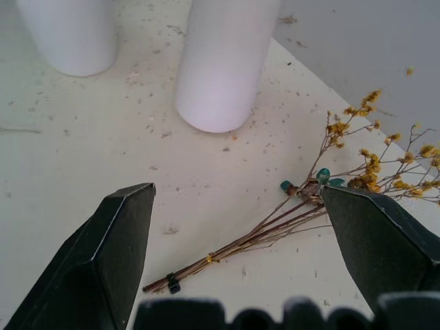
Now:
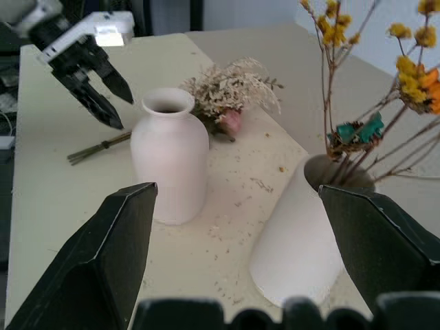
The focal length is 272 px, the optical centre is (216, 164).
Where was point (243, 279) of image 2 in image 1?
[169, 118]
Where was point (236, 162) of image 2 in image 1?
[149, 13]
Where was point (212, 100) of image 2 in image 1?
out of view
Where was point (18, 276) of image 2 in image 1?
out of view
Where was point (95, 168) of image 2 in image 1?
out of view
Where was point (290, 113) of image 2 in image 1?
out of view
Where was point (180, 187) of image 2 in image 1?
[80, 19]
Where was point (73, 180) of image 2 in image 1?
out of view
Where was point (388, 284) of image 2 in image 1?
on the gripper
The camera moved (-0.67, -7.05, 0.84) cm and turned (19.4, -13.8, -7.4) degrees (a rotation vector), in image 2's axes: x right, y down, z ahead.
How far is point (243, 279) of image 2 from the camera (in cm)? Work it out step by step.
Match in image 1: (169, 118)
Lens distortion: small
Corrected for the turn = (169, 118) rotated by (-19.4, 13.8, 7.4) degrees = (236, 210)
Shift in y = 210 - 279 = -69 px
Pixels from centre = 210 - 164 = 46 px
Depth = (focal length * move down - pixels from centre * move ahead) / shift = (272 * (-7.05) - 46 * 0.84) / (-69) = (-1917.6 - 38.64) / (-69) = -1956.24 / (-69) = 28.4 cm
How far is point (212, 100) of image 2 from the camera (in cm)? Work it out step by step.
Match in image 1: out of view, so can't triangulate
Depth by eye ~ 40.1 cm
